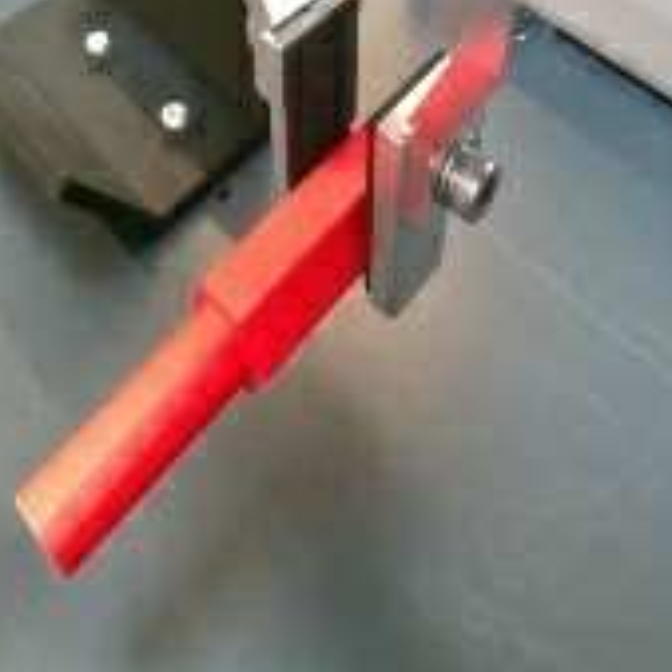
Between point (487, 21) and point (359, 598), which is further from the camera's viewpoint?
point (359, 598)

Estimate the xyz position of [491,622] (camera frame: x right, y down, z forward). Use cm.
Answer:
(4.0, 5.6, 16.0)

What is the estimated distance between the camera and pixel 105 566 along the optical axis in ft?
0.54

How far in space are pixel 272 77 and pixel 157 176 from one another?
10.1cm

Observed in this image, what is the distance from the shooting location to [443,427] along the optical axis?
0.19 metres

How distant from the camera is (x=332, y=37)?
13.8 centimetres

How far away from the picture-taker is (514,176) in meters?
0.23

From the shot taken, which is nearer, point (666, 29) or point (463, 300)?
point (666, 29)

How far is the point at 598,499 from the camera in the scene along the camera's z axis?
0.577 feet

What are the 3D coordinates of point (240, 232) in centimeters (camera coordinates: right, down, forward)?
(-3.4, -2.7, 22.1)

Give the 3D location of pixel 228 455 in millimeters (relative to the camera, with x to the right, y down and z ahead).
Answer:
(-31, 26, 181)

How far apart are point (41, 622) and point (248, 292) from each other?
9.0cm

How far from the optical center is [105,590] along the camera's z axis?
0.531ft

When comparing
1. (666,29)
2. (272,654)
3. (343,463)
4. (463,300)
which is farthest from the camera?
(463,300)

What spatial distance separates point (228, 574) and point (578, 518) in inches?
3.84

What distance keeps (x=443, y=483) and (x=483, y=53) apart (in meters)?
0.10

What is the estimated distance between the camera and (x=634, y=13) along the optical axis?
0.214 feet

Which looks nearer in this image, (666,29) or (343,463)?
(666,29)

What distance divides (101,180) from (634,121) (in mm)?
203

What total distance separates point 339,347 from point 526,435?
0.06m

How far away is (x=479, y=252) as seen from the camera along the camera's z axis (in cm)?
21.8

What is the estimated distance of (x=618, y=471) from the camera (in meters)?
0.18

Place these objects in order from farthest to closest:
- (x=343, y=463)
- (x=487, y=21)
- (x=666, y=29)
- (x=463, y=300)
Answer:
(x=463, y=300)
(x=343, y=463)
(x=487, y=21)
(x=666, y=29)
